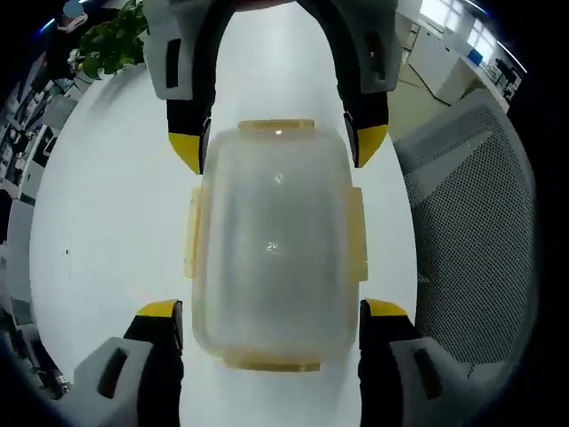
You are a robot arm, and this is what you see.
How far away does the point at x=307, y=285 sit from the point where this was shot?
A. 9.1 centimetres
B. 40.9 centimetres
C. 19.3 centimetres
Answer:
C
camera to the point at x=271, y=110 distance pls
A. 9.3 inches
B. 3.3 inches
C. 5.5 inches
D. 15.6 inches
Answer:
A
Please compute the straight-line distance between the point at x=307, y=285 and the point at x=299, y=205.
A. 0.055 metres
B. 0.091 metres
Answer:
B
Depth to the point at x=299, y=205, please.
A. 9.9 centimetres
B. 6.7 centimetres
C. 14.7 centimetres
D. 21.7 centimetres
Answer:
D
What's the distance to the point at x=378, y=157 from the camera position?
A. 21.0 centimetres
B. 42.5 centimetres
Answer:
A
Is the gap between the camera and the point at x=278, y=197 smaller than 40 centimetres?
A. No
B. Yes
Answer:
B
